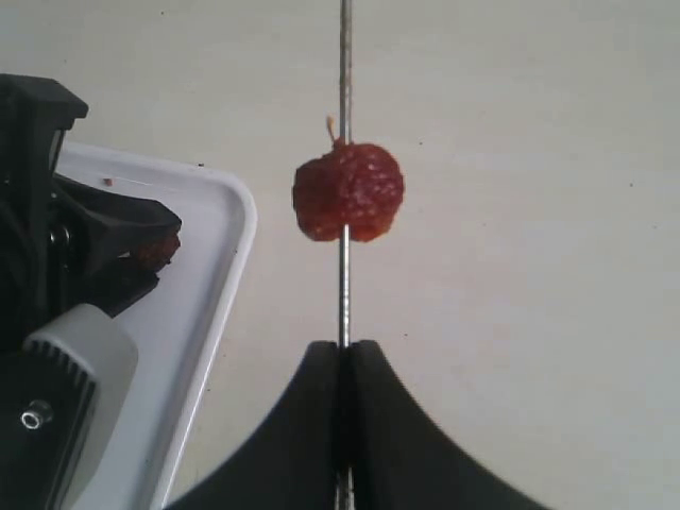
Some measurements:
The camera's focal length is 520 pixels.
Operator: Range to point x=575, y=182?
Robot: Point x=575, y=182 lies at roughly 10.5 inches from the camera.
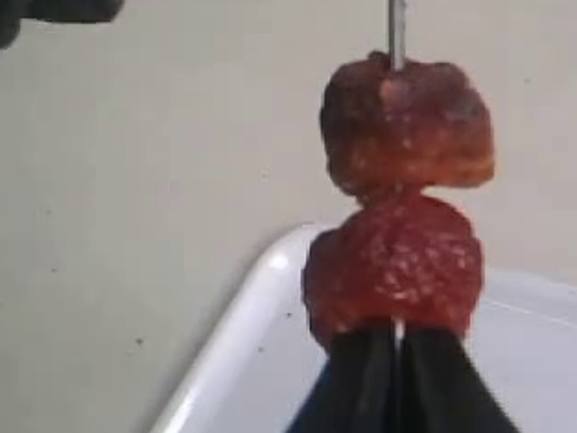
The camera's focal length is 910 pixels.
Operator: Range to point x=515, y=175?
Robot: Point x=515, y=175 lies at roughly 15.8 inches from the camera.
